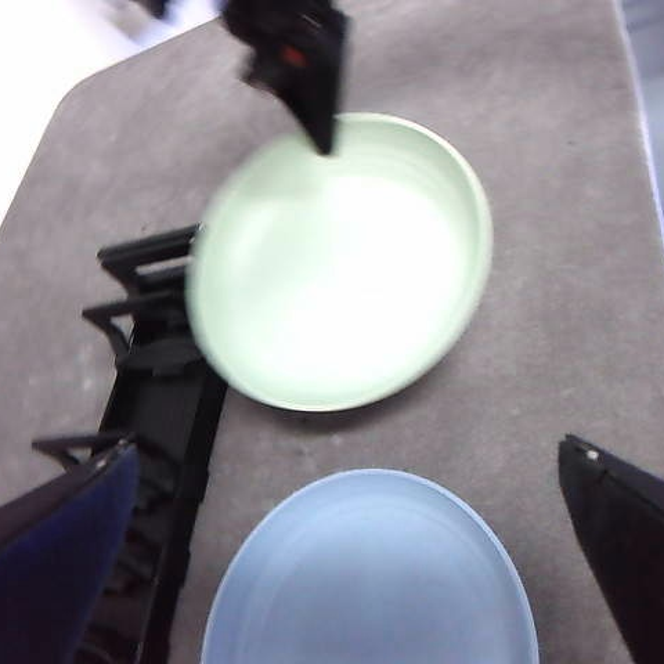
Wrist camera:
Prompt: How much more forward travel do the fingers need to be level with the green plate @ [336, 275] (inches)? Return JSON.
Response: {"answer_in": 13.0}

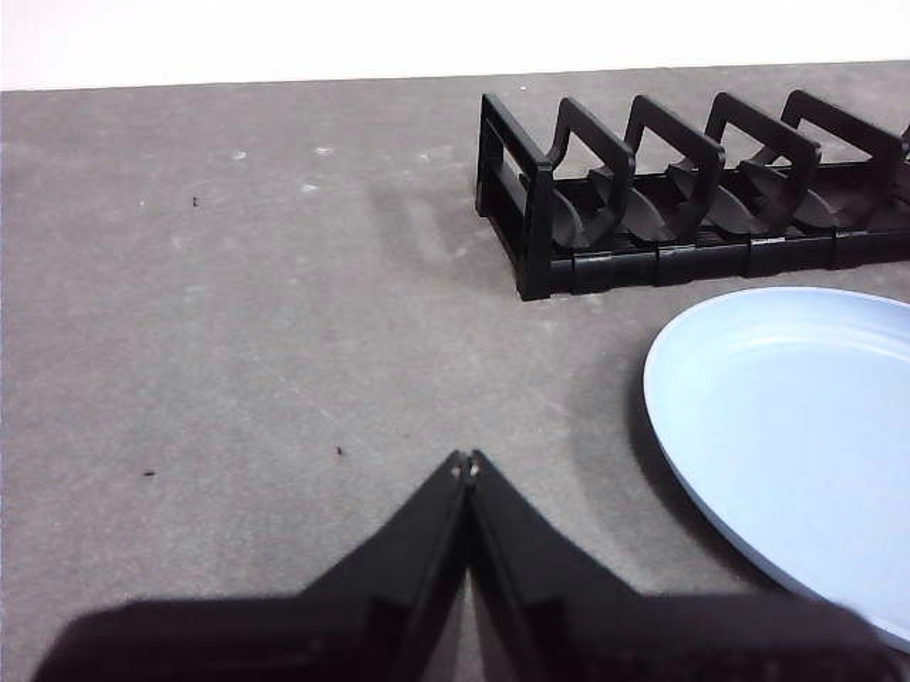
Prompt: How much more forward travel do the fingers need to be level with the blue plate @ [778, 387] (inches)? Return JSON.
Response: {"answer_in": 6.3}

